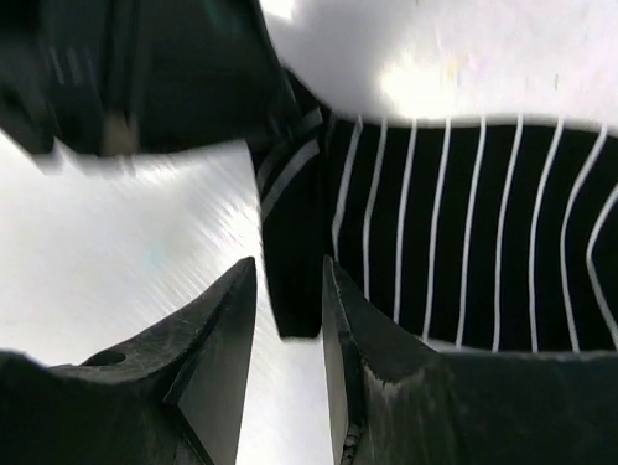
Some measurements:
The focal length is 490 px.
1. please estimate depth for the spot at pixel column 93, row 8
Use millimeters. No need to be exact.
About 84 mm
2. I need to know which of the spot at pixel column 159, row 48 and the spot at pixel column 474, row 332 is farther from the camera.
The spot at pixel column 474, row 332
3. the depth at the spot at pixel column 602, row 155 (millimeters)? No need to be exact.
About 161 mm
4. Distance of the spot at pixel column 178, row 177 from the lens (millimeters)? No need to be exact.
About 203 mm
